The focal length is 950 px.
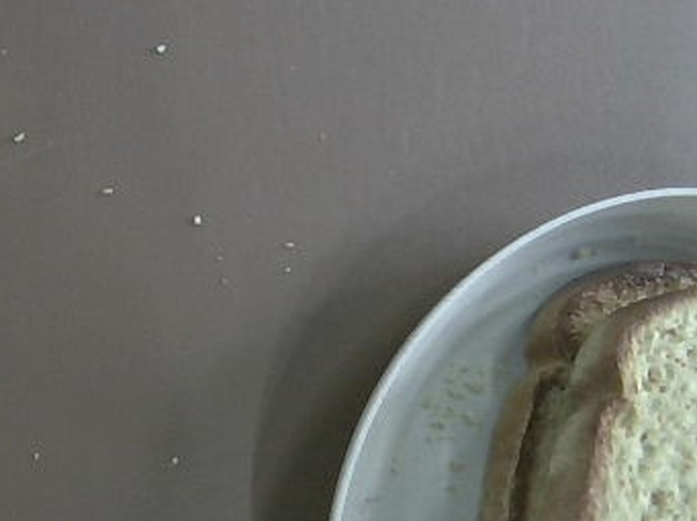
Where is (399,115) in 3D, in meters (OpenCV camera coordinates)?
(0.014, -0.039, 0.258)

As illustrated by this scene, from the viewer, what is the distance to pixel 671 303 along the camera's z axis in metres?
0.237

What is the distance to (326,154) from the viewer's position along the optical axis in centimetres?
25.1

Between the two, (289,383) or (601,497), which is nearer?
(601,497)

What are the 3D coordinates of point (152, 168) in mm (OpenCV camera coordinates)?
(-49, -23, 237)

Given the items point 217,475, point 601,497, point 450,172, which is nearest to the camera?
point 601,497

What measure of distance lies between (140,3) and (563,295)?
132 millimetres

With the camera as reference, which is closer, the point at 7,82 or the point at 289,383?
the point at 7,82

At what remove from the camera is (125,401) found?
23.4 centimetres

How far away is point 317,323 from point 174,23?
0.279 ft

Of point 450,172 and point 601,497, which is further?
point 450,172

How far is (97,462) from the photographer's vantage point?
232 millimetres

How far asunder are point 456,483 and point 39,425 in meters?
0.108

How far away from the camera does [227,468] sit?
0.793ft

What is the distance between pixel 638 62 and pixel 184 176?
0.445 ft

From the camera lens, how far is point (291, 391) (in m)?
0.247

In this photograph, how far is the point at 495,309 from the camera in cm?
24.7

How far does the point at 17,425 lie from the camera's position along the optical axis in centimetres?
22.6

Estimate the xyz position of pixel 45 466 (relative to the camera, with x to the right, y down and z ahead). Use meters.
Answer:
(-0.074, 0.051, 0.228)

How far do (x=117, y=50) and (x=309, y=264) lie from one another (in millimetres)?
73

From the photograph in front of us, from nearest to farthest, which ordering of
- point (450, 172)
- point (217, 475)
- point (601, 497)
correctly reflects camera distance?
1. point (601, 497)
2. point (217, 475)
3. point (450, 172)

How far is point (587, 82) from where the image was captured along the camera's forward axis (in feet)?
0.904

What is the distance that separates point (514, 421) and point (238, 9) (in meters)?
0.127
